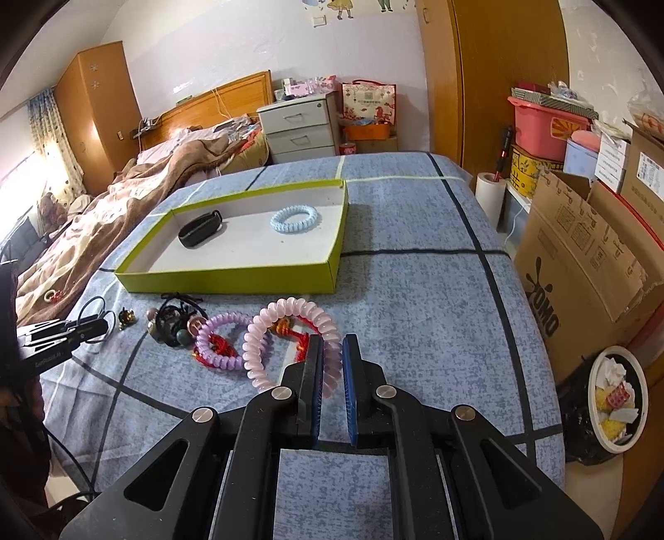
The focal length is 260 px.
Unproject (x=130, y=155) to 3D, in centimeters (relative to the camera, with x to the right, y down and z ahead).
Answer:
(-185.1, -113.7, 161.3)

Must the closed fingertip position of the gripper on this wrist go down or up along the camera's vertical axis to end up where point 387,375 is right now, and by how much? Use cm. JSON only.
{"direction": "down", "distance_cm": 2.3}

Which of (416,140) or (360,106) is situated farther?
(416,140)

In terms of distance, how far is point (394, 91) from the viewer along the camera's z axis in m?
1.237

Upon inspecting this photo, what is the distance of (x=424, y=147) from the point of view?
158.8 centimetres

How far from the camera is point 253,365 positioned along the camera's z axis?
123mm

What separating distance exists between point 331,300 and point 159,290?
191 mm

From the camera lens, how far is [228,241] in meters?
0.285

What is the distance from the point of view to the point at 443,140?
3.567ft

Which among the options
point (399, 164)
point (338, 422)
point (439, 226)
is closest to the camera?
point (338, 422)

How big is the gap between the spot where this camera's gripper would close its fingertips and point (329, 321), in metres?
0.015

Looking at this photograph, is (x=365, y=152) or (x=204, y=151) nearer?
(x=204, y=151)

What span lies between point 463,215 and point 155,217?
53.7 centimetres

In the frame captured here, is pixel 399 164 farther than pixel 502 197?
No

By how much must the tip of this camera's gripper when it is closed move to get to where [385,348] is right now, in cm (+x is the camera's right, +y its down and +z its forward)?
(3.5, 0.9, 3.1)

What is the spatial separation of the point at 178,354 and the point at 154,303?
9.2 centimetres

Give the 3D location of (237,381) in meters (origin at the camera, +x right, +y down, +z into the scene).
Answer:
(-0.064, 0.071, 0.158)

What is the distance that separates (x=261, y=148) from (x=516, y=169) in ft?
4.220

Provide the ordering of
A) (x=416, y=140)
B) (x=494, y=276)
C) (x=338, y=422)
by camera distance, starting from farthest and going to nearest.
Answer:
(x=416, y=140)
(x=494, y=276)
(x=338, y=422)

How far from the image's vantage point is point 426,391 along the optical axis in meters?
0.133

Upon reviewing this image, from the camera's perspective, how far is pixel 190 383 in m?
0.160

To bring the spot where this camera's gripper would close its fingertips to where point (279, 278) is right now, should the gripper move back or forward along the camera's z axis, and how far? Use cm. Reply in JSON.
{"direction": "forward", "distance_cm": 6.7}

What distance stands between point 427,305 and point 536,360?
0.095m

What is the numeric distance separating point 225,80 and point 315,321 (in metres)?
2.143

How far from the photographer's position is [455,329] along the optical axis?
159 mm

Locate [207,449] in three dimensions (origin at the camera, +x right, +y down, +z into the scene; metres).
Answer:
(-0.032, 0.044, 0.050)

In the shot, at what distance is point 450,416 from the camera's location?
0.211 feet
